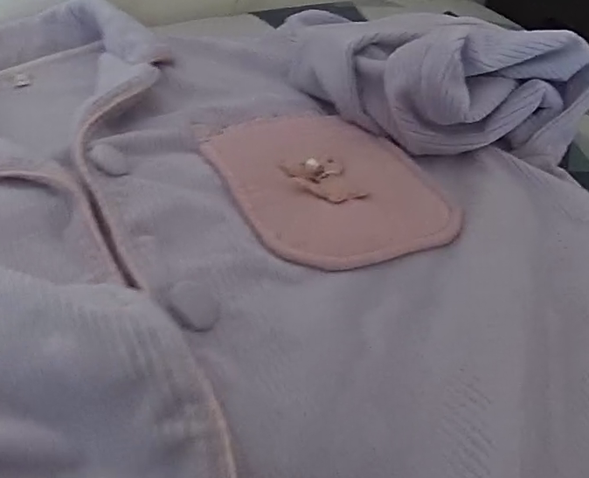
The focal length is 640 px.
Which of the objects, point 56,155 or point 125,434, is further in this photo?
point 56,155

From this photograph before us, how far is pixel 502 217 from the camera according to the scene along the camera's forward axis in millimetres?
333

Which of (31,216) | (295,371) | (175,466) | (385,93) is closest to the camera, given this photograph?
(175,466)

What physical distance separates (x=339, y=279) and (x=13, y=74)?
1.001 feet

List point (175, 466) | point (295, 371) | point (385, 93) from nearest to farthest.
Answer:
point (175, 466) → point (295, 371) → point (385, 93)

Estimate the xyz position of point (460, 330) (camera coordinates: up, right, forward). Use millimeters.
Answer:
(-36, 71, 271)

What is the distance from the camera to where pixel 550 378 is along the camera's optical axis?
0.255 m

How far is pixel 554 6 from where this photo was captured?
0.617 meters

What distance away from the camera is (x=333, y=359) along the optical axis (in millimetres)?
251

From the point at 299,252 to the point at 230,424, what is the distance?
0.095 metres

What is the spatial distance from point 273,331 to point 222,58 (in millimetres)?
261

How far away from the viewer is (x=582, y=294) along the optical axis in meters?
0.293

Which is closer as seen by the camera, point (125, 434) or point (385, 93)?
point (125, 434)

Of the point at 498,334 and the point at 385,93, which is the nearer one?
the point at 498,334

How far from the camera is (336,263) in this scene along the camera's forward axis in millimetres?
290

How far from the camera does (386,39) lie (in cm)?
37.5

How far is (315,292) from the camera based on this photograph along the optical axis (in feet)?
0.917

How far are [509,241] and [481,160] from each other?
0.231 feet

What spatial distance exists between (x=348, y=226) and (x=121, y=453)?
157mm

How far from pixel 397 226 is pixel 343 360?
0.294 ft

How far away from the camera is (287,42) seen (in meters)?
0.484

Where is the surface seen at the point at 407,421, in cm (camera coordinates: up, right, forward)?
(-6.4, 4.3, 23.2)

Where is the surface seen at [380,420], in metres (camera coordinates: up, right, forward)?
(-0.064, 0.032, 0.230)
